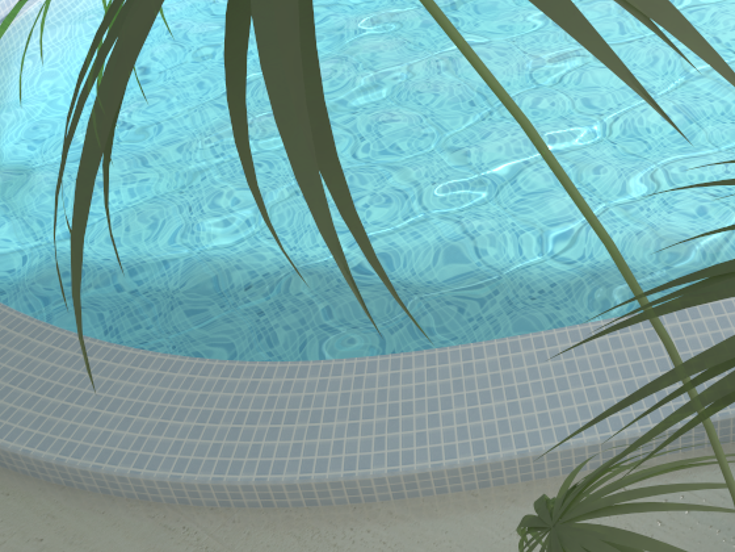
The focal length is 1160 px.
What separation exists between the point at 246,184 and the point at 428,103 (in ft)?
2.30

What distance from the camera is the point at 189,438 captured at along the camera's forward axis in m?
2.50

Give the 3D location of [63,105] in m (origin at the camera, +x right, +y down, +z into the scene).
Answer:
(-1.12, -0.63, 4.46)

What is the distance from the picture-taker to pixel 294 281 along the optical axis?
3398 millimetres

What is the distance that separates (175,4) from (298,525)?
315 cm

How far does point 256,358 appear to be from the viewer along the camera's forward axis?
3.17m

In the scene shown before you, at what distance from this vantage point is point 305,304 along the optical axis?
3.31 m

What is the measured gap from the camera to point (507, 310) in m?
3.13

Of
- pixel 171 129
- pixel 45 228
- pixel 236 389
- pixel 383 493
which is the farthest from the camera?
pixel 171 129

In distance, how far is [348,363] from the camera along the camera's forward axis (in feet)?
8.49

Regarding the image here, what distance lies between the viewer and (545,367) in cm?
246

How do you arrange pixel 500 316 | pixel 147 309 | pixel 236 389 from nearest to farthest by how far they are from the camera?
1. pixel 236 389
2. pixel 500 316
3. pixel 147 309

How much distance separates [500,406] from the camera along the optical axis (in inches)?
94.4

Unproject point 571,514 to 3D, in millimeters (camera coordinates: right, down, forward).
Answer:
(239, 280, 1347)

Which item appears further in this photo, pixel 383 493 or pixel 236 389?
pixel 236 389

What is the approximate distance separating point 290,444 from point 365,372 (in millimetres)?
241

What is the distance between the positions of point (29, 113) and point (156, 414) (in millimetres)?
2227

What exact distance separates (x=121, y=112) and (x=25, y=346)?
5.53 feet

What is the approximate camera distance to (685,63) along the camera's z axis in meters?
3.94

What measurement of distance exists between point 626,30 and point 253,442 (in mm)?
2425

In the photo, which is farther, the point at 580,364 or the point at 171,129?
the point at 171,129

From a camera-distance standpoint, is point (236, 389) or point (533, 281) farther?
point (533, 281)

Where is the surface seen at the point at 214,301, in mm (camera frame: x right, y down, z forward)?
(-434, 74, 3394)
